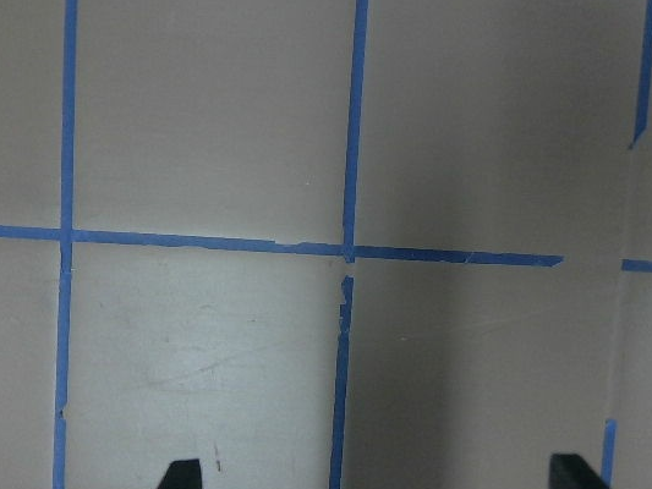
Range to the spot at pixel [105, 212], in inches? 19.0 inches, roughly.
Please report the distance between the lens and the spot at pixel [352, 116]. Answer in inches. 19.0 inches, roughly.
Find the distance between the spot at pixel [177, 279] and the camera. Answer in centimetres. The depth is 48.5 centimetres.
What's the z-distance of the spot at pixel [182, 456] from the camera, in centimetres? Its depth is about 49.0 centimetres.
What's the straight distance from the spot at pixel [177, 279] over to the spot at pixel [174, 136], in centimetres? Approximately 12.1 centimetres.
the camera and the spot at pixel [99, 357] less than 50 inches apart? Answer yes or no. Yes.
